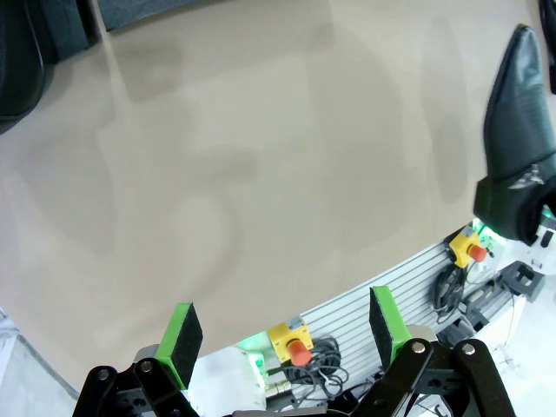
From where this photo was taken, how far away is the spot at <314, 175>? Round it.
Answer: I'd estimate 36 cm.
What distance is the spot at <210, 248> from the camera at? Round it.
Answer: It's roughly 35 cm from the lens.
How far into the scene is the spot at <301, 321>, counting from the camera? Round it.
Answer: I'd estimate 59 cm.
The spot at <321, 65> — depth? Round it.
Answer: 31 cm.
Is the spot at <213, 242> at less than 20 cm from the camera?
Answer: no
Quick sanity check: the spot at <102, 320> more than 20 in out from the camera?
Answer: no
